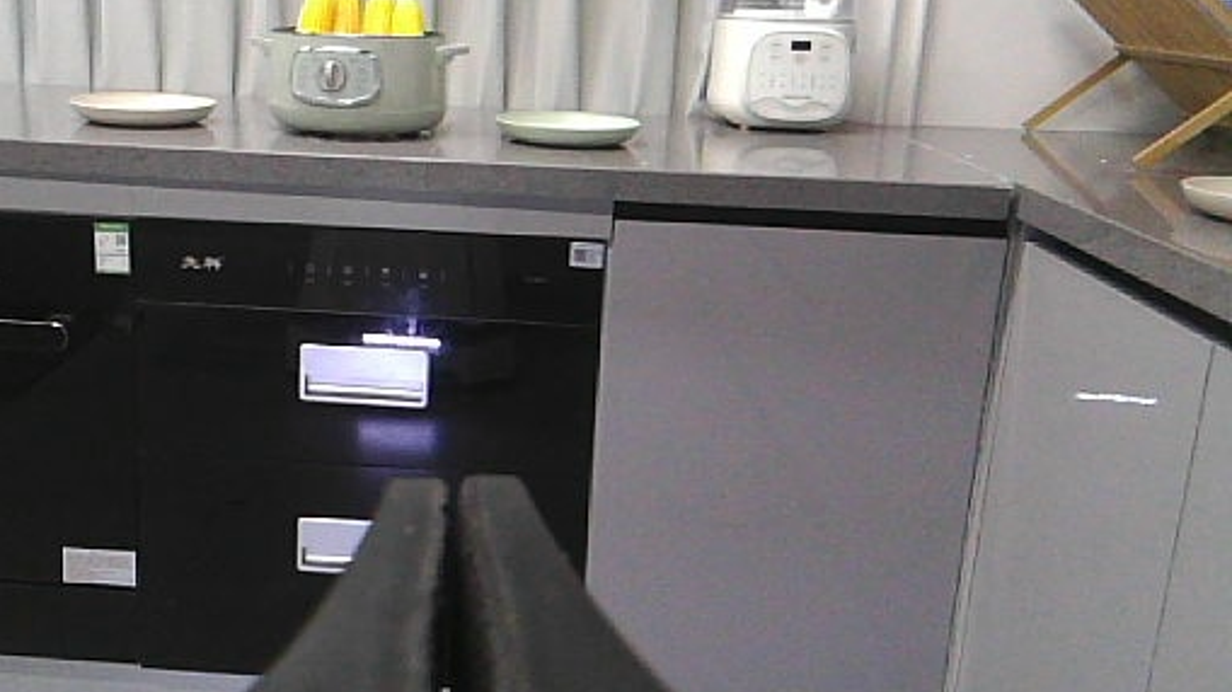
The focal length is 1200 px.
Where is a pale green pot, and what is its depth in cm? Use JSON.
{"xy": [354, 83], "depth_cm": 152.9}
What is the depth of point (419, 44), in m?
1.56
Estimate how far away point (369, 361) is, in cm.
152.5
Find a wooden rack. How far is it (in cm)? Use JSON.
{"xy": [1136, 30], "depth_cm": 179.3}
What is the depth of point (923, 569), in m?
1.54
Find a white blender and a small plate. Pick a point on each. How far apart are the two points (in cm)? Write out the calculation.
White blender: pixel (785, 8), depth ~ 183.6 cm
Small plate: pixel (144, 107), depth ~ 171.6 cm
Difference in the image plane ~ 95.7 cm
Depth difference = 183.6 - 171.6 = 12.0 cm
Total distance = sqrt(difference in the image plane**2 + depth difference**2) = sqrt(95.7**2 + 12.0**2) = 96.4 cm
